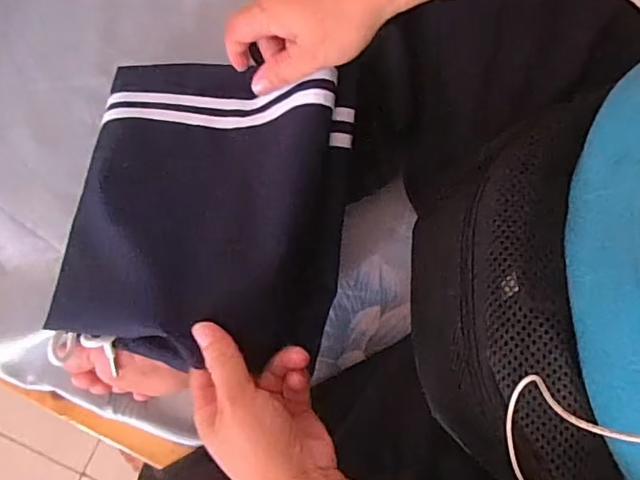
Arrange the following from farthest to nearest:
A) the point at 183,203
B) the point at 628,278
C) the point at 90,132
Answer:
the point at 90,132 > the point at 183,203 > the point at 628,278

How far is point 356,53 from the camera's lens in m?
0.354

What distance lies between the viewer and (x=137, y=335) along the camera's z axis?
0.390m

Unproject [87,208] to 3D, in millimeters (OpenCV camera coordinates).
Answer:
(-198, -27, 454)

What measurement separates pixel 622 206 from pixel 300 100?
220mm

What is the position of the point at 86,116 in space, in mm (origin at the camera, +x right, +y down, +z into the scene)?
(-235, -125, 535)

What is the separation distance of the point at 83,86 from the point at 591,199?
48.8 cm

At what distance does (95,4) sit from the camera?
0.560 m

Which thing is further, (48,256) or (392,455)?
(48,256)

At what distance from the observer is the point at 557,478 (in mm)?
267

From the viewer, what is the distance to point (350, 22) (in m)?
0.334

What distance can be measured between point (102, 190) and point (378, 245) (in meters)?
0.251

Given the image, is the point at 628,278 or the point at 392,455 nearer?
the point at 628,278

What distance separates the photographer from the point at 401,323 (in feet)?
1.638

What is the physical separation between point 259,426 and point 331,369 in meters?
0.195

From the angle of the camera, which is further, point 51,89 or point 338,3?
point 51,89

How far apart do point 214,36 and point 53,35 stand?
6.52 inches

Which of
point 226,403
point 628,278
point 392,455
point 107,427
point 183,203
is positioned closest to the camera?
point 628,278

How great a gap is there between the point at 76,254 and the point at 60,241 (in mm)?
83

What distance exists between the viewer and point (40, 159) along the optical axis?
52.9 cm

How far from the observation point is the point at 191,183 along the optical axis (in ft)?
1.412

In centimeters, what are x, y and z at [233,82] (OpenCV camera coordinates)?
(-7.3, -13.2, 44.7)

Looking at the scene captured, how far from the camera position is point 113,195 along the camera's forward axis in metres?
0.445
